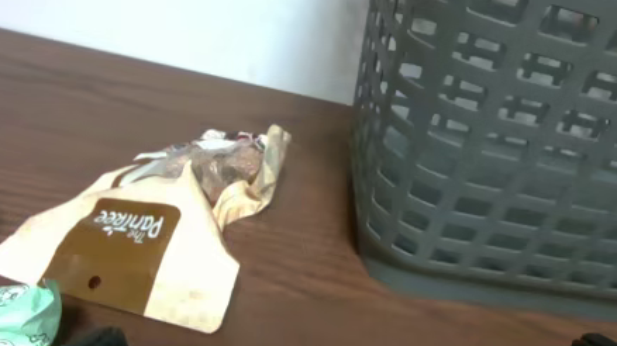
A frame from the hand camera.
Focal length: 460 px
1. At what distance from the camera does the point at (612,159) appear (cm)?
24.7 centimetres
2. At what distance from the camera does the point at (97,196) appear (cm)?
32.1 centimetres
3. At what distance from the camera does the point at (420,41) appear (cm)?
23.0 centimetres
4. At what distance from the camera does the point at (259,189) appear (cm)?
37.7 centimetres
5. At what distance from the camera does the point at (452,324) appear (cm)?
31.9 centimetres
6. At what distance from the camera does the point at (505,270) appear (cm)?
31.4 centimetres
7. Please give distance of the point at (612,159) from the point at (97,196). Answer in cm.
32.4 centimetres
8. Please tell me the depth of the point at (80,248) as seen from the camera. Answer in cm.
29.2 centimetres
